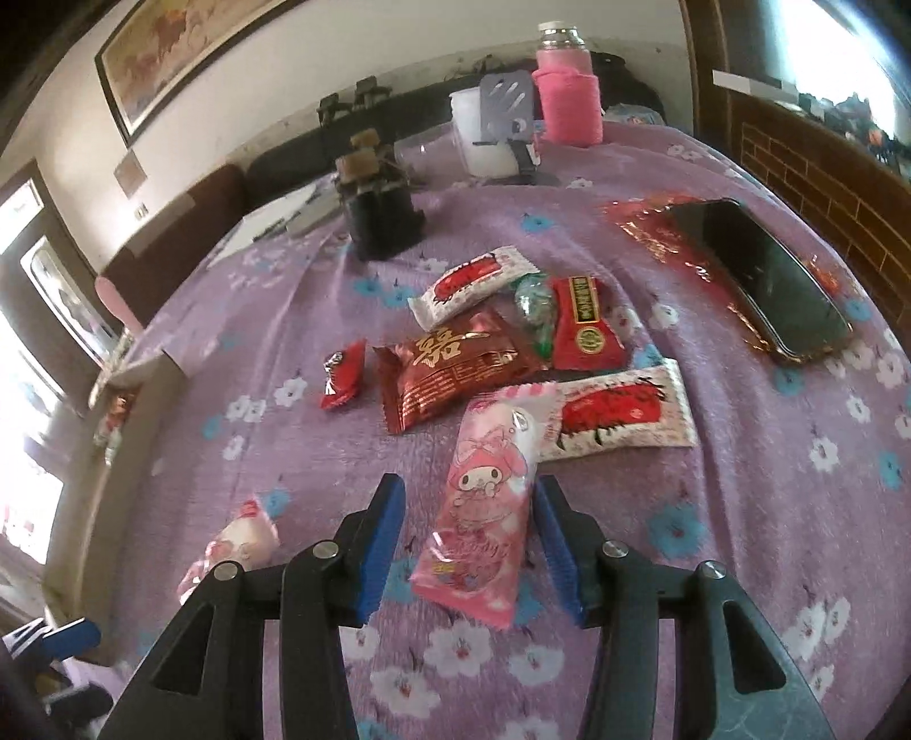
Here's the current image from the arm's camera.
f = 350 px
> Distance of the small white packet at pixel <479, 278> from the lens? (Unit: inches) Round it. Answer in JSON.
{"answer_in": 8}
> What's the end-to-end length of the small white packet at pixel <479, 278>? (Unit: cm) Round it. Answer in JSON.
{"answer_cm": 8}
